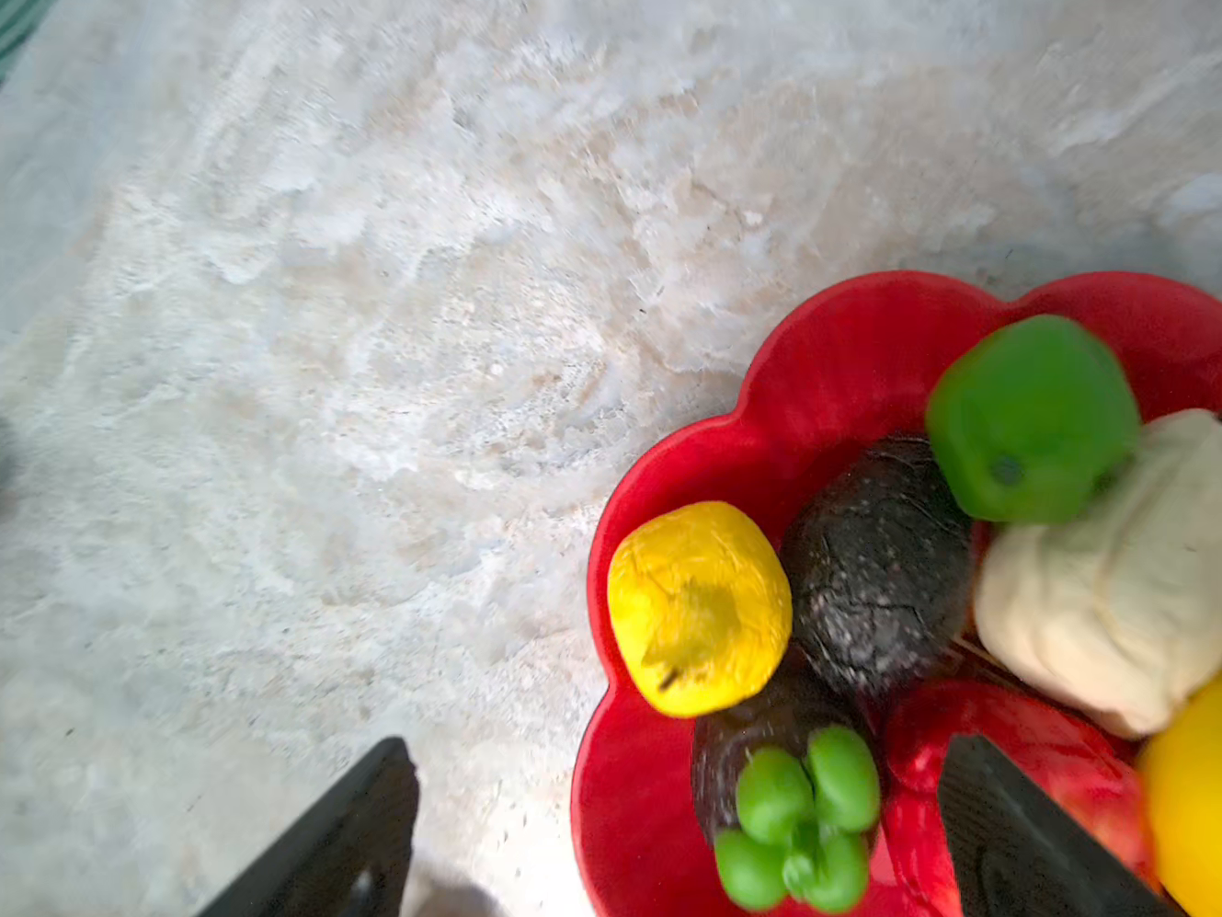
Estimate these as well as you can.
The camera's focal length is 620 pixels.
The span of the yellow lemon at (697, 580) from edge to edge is 1.9 in.
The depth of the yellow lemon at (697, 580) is 6.5 in.
